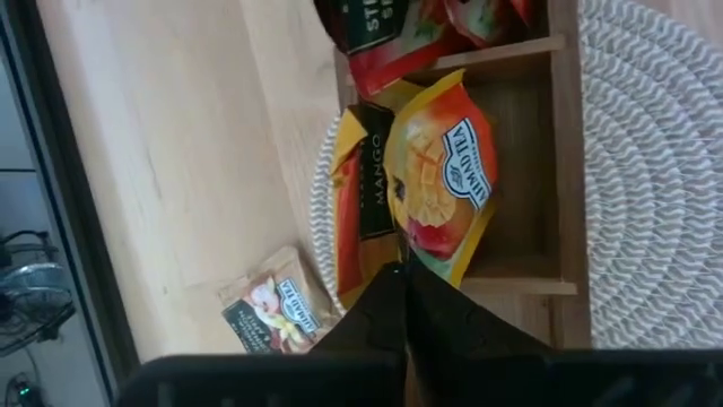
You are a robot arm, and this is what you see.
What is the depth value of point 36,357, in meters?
1.725 meters
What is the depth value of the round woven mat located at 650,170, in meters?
0.147 meters
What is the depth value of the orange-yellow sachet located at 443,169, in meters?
0.112 meters
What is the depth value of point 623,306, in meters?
0.156 meters
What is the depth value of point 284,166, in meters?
0.206 meters
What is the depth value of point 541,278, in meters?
0.121 meters
